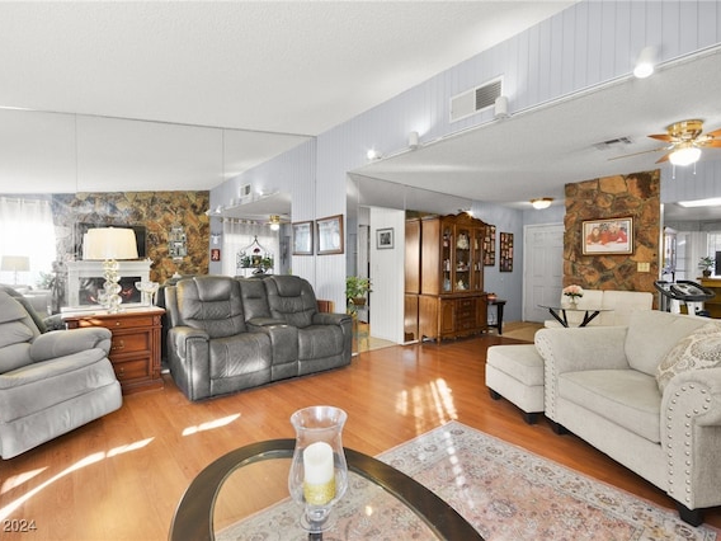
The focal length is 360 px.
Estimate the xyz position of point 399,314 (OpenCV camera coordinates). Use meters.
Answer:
(0.60, 0.67, 5.50)

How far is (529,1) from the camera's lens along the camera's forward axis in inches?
93.2

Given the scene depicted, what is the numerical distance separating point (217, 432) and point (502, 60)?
351cm

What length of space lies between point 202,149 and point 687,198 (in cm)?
591

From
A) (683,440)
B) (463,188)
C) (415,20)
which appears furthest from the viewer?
(463,188)

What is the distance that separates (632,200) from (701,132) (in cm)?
172

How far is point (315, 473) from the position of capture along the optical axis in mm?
1103

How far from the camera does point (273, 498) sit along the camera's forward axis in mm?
1313

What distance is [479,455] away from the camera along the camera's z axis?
2217mm

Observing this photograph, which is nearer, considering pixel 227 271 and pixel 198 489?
pixel 198 489

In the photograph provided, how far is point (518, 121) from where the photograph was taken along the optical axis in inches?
113

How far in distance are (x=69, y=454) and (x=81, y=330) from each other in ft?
2.94

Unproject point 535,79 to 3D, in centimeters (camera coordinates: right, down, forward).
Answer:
(128, -140, 262)

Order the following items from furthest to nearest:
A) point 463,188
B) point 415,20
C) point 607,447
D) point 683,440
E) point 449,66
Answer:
point 463,188, point 449,66, point 415,20, point 607,447, point 683,440

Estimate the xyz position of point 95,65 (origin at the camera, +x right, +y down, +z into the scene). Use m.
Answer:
(-2.16, -1.68, 3.03)

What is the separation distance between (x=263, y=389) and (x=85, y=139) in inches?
126

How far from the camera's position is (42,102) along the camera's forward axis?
3.59 m

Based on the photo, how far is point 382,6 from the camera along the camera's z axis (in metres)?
2.42

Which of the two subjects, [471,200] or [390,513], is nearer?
[390,513]

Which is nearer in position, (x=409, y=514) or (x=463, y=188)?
(x=409, y=514)

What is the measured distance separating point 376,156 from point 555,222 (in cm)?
477

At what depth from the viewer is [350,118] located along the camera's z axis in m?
4.43

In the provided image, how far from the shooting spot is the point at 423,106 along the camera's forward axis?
3530 millimetres
